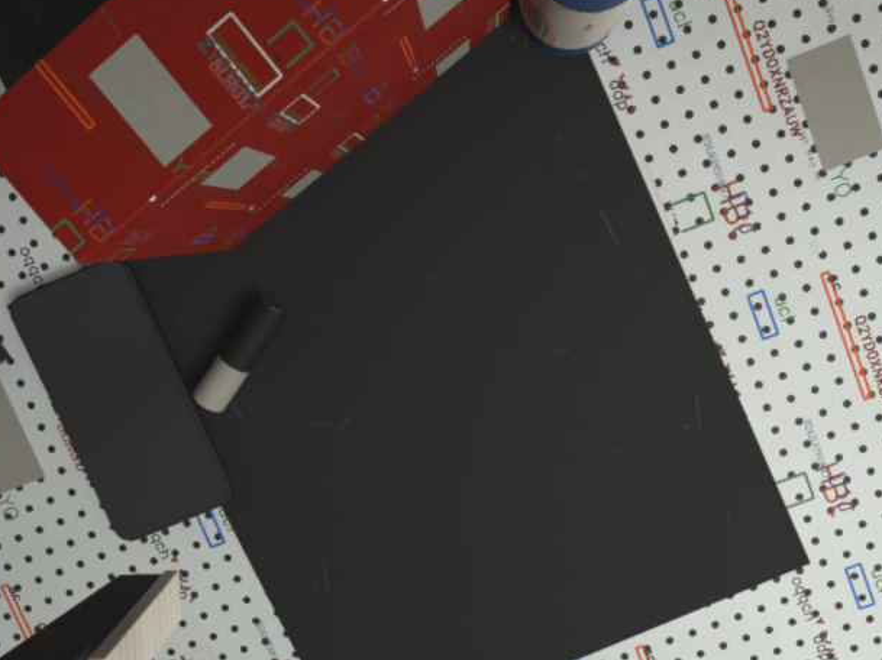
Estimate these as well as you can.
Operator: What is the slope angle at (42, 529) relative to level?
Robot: ~0°
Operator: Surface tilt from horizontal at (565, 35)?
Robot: ~90°
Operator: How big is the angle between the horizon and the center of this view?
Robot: ~81°
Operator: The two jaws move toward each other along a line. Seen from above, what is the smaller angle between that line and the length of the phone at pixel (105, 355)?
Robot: ~68°
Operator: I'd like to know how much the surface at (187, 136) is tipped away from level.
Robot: ~0°
